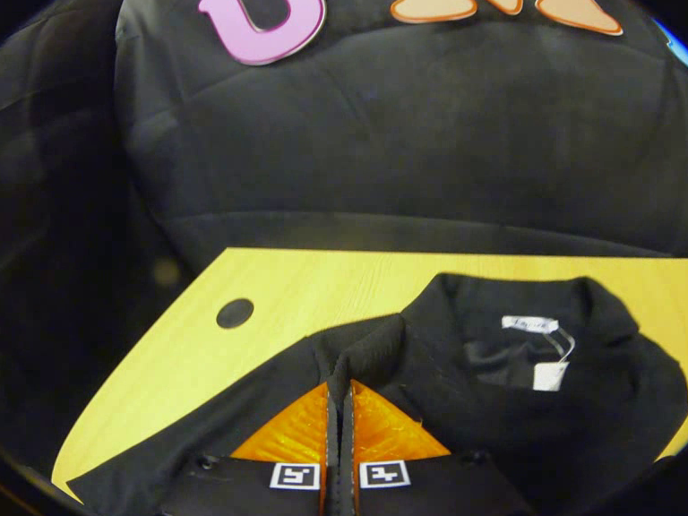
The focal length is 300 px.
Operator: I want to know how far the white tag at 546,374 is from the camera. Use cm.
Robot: Approximately 16.7 centimetres.
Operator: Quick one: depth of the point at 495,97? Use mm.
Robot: 299 millimetres, roughly.
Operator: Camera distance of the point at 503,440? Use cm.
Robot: Looks like 12.6 centimetres.
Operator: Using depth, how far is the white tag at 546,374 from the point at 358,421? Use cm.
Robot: Roughly 16.6 centimetres.
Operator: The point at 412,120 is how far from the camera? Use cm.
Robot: Estimated at 38.0 centimetres.
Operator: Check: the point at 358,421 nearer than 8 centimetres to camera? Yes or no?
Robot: No
